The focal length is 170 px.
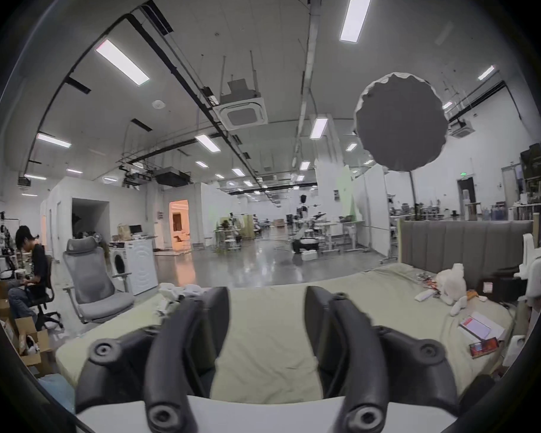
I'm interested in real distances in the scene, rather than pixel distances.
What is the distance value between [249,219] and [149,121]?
5.989m

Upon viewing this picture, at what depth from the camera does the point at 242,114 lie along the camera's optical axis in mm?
3099

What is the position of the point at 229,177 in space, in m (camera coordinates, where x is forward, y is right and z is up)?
(8.071, -2.049, 1.962)

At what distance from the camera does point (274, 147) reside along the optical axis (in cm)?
819.9

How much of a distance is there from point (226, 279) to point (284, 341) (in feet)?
8.411

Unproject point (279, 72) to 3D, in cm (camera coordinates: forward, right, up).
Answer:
(371.5, 29.1, 419.1)

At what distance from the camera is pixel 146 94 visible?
3.320 meters

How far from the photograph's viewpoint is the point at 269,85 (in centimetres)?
427.8

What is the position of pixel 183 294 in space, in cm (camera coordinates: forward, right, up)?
(89.1, -54.3, -49.6)

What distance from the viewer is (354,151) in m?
6.889

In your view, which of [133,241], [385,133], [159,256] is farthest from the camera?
[159,256]

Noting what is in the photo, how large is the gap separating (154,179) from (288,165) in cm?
666.7

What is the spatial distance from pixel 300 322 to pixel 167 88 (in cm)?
610.1

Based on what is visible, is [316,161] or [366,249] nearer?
[366,249]

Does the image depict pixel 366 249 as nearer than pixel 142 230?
Yes

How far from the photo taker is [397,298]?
2.122 ft

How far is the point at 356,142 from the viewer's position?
6832 mm

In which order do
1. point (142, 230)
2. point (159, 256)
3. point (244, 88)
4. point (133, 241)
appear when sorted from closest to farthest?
point (133, 241) → point (244, 88) → point (159, 256) → point (142, 230)

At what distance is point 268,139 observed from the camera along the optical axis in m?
7.583

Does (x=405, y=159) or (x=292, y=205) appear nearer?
(x=405, y=159)

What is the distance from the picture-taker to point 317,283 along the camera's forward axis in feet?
3.743

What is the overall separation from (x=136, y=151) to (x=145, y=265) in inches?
279.05

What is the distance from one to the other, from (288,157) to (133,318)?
344.10 inches
